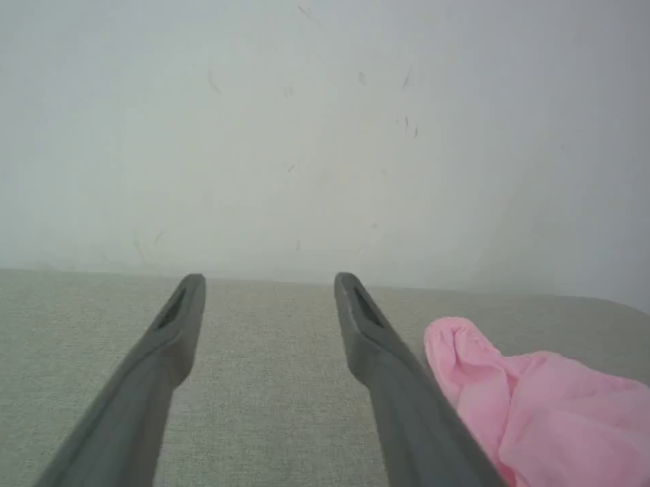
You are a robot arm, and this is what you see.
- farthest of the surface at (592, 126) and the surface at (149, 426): The surface at (592, 126).
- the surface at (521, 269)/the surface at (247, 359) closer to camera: The surface at (247, 359).
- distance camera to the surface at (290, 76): 0.44 metres.
